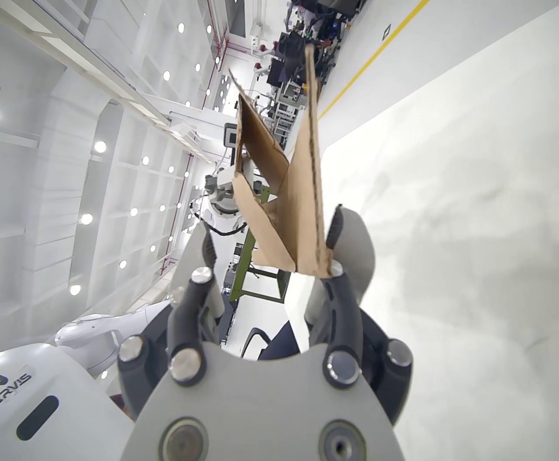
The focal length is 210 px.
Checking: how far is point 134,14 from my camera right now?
That's 340.5 cm.
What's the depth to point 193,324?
Maybe 6.8 cm.
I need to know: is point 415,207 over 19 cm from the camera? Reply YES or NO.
YES.
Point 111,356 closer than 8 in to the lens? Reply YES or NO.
NO.
